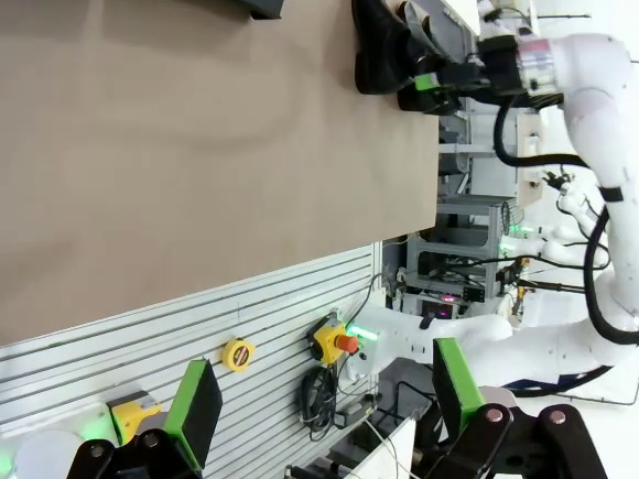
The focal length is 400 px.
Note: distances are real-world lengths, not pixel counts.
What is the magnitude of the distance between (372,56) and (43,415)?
80.2cm

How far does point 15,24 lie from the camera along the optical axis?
265 millimetres

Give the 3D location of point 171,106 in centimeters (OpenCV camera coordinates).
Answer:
(-17.3, -15.6, 43.0)

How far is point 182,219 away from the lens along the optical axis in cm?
46.4

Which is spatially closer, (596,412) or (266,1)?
(266,1)

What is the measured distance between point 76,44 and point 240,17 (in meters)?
0.240

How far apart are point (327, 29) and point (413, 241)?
2.562 meters

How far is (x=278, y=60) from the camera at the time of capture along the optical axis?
55.4 centimetres

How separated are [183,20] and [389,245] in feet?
8.699

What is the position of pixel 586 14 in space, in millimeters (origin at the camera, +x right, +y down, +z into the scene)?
(2824, -2391, 3085)

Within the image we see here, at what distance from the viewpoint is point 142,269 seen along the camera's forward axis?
16.78 inches

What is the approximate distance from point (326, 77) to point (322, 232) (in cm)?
26.8

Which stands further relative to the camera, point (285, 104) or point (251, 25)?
point (285, 104)

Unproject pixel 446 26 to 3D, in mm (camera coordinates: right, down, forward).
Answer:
(1271, -2129, 3493)

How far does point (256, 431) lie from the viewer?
0.805 metres

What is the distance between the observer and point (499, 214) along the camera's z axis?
7.735ft

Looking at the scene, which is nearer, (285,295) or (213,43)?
(213,43)

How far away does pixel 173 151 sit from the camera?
44.1 cm

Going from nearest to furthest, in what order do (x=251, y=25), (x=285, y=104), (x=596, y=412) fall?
(x=251, y=25) < (x=285, y=104) < (x=596, y=412)

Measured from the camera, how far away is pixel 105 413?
0.519 metres

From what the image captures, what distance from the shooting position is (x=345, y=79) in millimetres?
693

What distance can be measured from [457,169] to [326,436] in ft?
7.030

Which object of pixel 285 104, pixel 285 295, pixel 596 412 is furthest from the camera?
pixel 596 412
